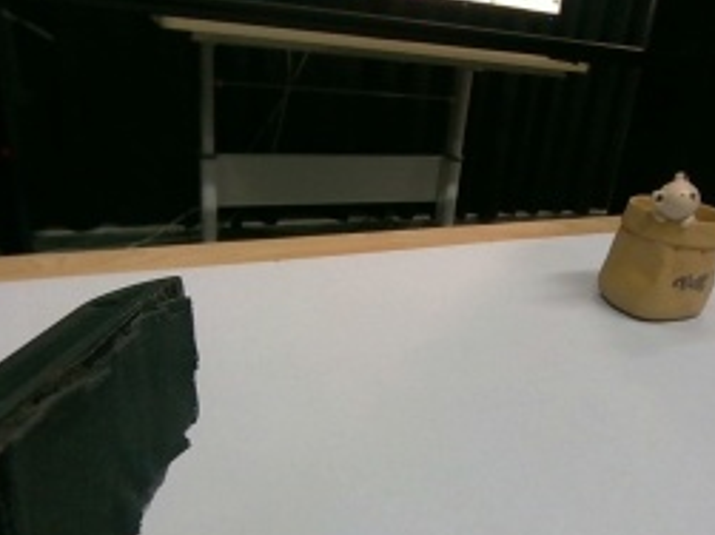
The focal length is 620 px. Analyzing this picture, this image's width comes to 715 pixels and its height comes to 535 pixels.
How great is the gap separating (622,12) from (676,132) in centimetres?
75.2

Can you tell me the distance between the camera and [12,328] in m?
0.36

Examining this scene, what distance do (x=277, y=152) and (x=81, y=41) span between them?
618 millimetres

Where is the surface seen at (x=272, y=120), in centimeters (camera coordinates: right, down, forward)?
(-26.0, -45.8, 200.1)

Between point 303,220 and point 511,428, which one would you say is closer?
point 511,428

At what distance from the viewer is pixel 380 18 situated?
3.910ft

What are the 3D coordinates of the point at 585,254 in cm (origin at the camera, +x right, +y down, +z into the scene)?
(21.0, -1.2, 55.0)

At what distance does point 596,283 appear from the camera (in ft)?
1.60

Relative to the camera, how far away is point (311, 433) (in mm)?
289

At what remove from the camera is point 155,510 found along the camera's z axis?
0.24m

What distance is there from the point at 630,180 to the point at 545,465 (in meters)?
1.49

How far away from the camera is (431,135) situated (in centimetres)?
216.1

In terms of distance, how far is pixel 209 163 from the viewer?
67.27 inches

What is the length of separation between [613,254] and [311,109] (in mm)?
1682

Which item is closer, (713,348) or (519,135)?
(713,348)

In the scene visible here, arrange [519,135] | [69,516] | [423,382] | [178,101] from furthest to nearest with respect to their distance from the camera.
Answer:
1. [519,135]
2. [178,101]
3. [423,382]
4. [69,516]

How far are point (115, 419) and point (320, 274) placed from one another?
38.8cm

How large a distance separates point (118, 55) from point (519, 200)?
1604mm

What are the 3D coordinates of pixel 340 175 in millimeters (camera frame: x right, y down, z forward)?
(-46, -281, 1916)

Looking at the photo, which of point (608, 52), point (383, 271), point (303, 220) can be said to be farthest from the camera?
point (303, 220)

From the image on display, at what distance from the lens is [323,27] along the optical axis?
1180 mm

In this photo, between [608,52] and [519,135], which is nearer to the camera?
[608,52]

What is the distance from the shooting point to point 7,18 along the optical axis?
133.5cm
